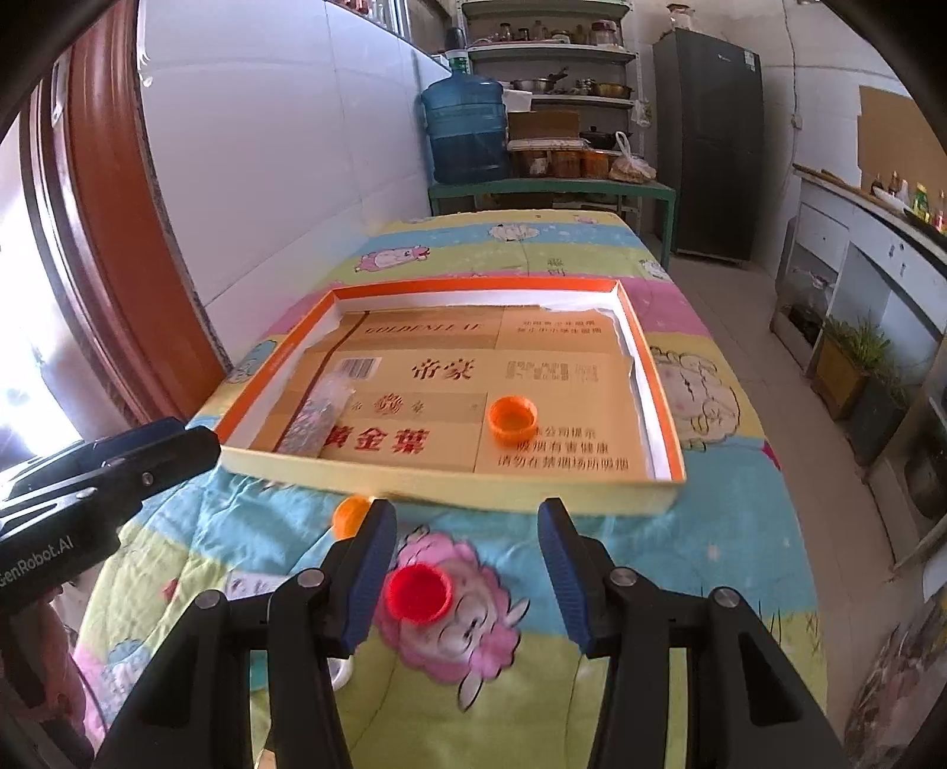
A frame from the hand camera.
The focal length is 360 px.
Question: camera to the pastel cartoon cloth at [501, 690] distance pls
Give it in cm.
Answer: About 12.3 centimeters

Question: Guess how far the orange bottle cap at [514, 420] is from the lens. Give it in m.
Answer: About 0.230 meters

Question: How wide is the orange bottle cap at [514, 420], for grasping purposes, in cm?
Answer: About 3.1 centimeters

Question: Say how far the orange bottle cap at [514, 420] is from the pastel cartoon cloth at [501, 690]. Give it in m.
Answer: About 0.158 meters

